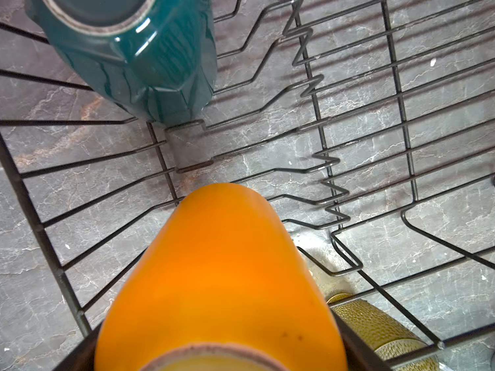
Relative to the jaws, the side-to-side position of the teal mug near 145,61 is 3 centimetres to the left.
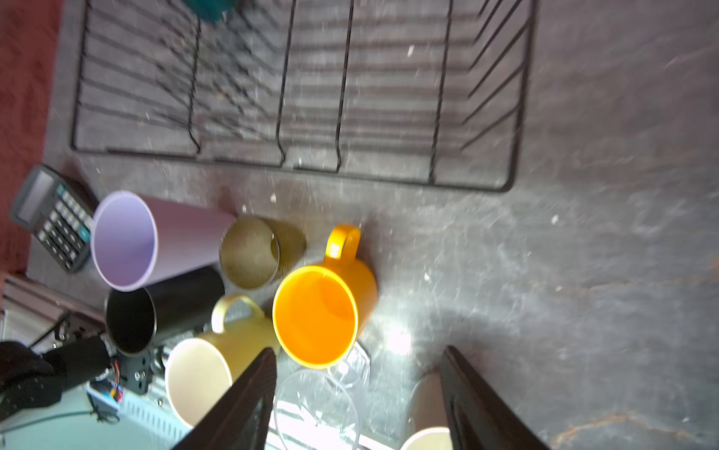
Relative to the jaws, the side-to-side position of the yellow mug near 316,315 is 5 centimetres to the left.
